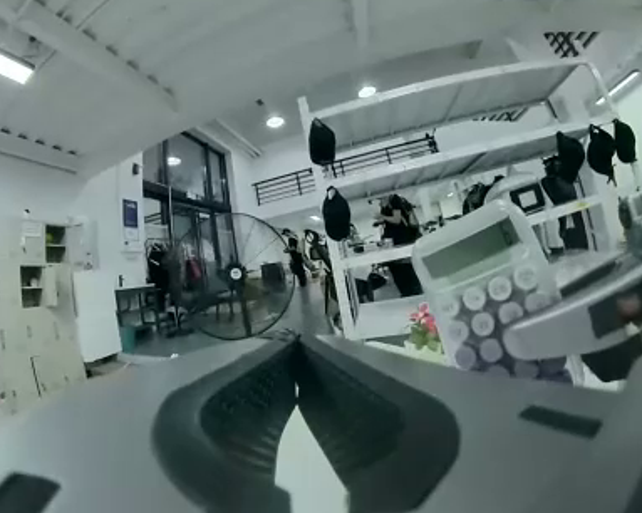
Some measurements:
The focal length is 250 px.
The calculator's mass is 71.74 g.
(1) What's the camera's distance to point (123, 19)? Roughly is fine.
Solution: about 1.0 metres
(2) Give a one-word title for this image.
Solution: Workshop
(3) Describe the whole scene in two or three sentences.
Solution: A gripper's dark fingers point into a bright, white-walled indoor space with a high ceiling and tall dark-framed windows. A white calculator with round buttons sits to the right near some pink flowers, in front of a white metal rack with black caps hanging from it. Further back are a large round fan, pale lockers and a few people in dark clothing.
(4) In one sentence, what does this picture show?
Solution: It shows a gripper's view of a bright indoor room with a white calculator, a white metal rack hung with black caps, and a large round fan.
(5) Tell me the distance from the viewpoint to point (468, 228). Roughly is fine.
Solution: about 0.2 metres
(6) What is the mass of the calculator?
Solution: The calculator has a mass of 71.74 g.
